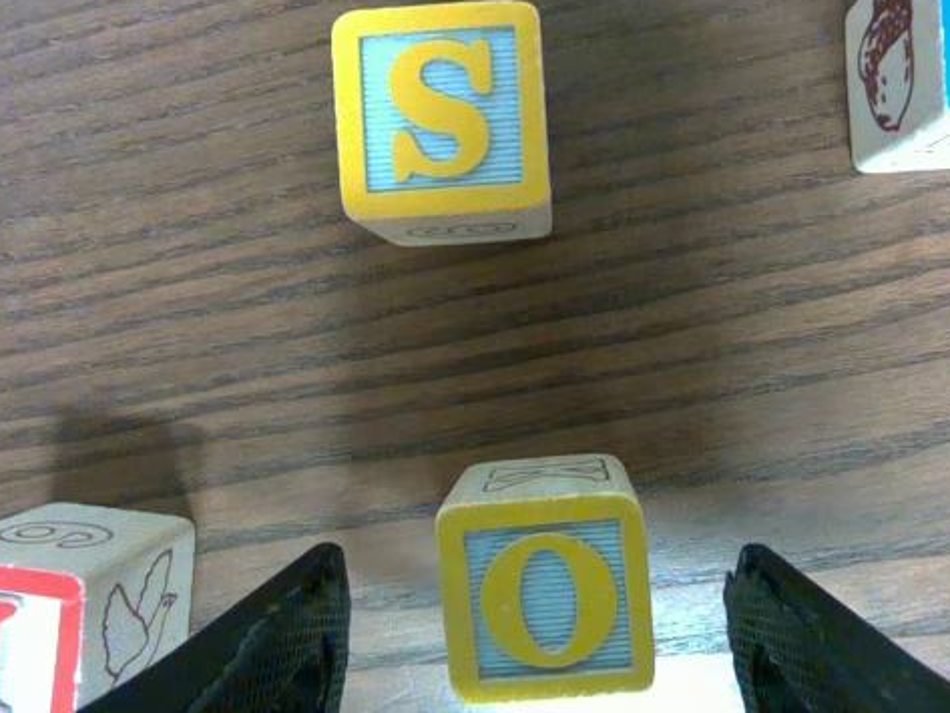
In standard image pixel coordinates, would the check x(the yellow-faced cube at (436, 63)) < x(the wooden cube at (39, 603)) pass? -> No.
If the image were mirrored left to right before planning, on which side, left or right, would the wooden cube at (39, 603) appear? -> Right.
